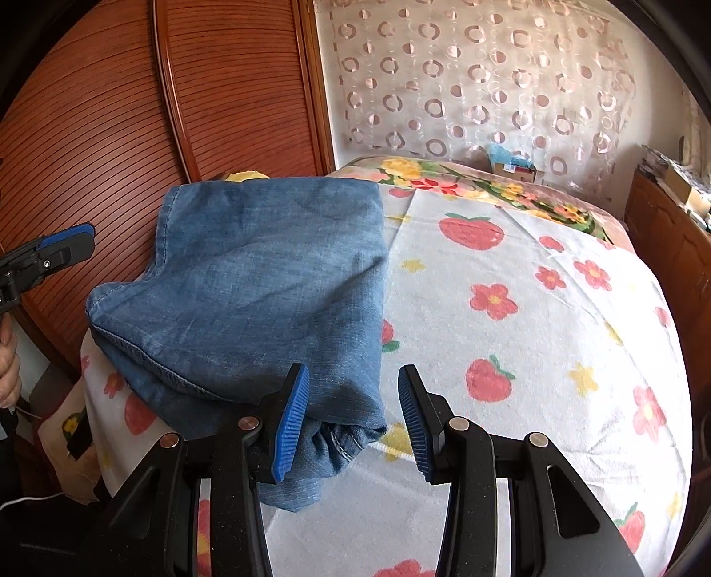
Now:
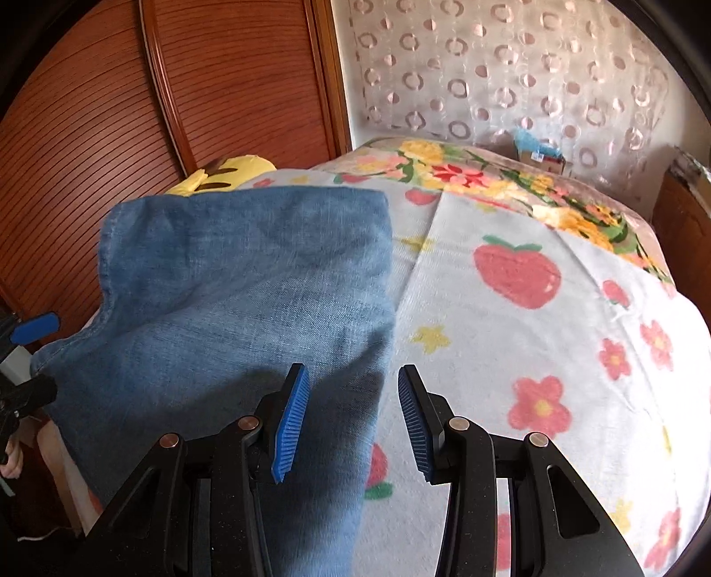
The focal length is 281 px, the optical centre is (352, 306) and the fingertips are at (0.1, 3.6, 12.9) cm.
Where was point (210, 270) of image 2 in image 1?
[259, 230]
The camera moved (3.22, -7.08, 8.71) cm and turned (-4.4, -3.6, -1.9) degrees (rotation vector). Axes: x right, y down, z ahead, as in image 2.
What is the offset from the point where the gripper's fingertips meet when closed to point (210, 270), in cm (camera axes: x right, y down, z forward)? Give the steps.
In image 1: (259, 230)
Lens distortion: too large to triangulate
Estimated depth ≈ 18.0 cm
Right of the camera ≈ -10.1 cm
Down from the camera ≈ -2.5 cm
Offset = (right, down, depth) - fingertips = (-10.1, -2.5, 18.0) - (0.1, 3.6, 12.9) = (-10.2, -6.1, 5.1) cm
If I closed now, would that point be between the fingertips? no
